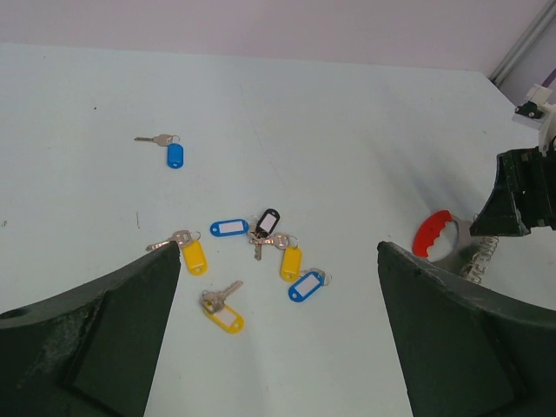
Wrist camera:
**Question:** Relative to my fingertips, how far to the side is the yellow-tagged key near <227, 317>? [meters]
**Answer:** left: 0.06 m

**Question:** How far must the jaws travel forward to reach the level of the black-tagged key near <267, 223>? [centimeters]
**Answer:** 19 cm

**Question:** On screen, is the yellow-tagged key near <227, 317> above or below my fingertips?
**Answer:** below

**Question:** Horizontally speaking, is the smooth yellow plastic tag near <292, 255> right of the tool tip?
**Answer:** yes

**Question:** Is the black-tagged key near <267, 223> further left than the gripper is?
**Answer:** yes

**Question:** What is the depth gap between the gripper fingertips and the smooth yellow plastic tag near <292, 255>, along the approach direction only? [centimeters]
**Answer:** 14 cm

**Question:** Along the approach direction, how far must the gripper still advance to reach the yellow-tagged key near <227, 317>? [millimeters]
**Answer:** 62 mm

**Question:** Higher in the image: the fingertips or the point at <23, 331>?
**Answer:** the fingertips

